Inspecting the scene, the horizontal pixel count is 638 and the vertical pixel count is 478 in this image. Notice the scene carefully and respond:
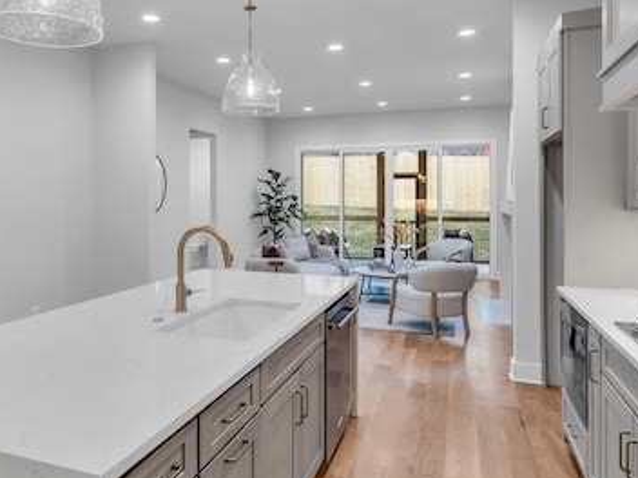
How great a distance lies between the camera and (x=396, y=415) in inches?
144

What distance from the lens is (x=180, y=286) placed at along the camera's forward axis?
7.42 feet

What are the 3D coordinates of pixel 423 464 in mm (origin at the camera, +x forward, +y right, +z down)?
(3026, 520, 1170)

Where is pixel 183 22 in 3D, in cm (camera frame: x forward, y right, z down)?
(437, -117, -188)

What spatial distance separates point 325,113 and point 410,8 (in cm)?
517

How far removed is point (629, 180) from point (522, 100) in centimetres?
143

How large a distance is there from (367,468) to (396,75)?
498 centimetres

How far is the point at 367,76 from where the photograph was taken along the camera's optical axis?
6709mm

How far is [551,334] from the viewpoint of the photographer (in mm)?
4199

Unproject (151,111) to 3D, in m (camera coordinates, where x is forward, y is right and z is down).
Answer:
(4.96, -1.64, -1.25)

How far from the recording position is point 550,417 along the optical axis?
370cm

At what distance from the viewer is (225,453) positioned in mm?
1513

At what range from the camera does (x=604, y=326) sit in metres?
2.27

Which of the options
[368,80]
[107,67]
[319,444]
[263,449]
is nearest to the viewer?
[263,449]

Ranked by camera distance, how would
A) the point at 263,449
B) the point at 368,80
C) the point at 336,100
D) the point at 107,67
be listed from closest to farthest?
the point at 263,449, the point at 107,67, the point at 368,80, the point at 336,100

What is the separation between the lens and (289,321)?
7.18 feet

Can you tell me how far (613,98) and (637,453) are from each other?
45.4 inches

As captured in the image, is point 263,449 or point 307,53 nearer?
point 263,449

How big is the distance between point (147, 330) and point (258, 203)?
7636 mm

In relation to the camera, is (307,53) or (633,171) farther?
(307,53)

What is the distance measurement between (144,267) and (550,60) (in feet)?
12.2

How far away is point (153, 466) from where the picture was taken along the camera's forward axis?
1137 mm

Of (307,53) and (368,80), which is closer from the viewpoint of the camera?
(307,53)
